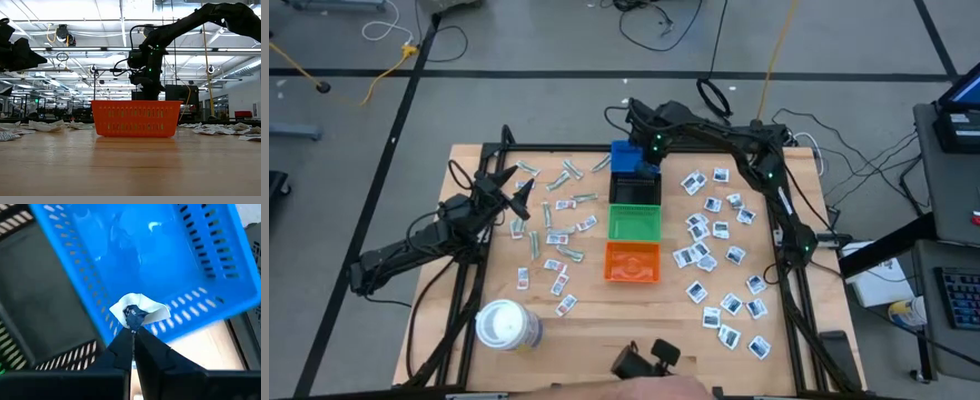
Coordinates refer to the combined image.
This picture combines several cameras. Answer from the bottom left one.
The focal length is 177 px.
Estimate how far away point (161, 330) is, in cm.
14.0
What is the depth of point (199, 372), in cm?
3.6
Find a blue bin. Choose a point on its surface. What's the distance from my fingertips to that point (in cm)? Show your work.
Where the fingertips would meet: at (131, 332), depth ≈ 10.9 cm
Blue bin: at (157, 253), depth ≈ 16.4 cm
Forward = object depth - fingertip depth = 16.4 - 10.9 = 5.5 cm
Right of the fingertips ≈ 2.9 cm
Down from the fingertips ≈ -6.5 cm
Straight-line distance = √(forward² + right² + down²) = √(5.5² + 2.9² + (-6.5)²) = 9.0 cm
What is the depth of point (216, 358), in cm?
18.5
